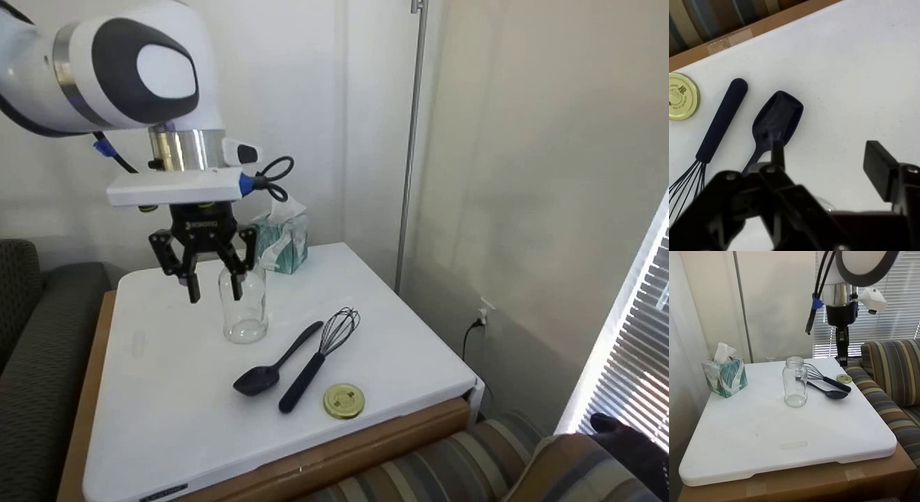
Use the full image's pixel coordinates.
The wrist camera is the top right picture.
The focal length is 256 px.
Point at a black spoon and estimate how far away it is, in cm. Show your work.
Position in the image: (778, 119)
Edge pixels: (752, 125), (785, 145)
Size in the image = √((785 - 752)² + (145 - 125)²) = 39 px
Physical size ≈ 5.3 cm
Distance = focal length × physical size / size in the image = 256 × 5.3 / 39 = 34.8 cm
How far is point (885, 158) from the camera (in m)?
0.14
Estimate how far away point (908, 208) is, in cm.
8.9
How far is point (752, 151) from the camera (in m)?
0.37
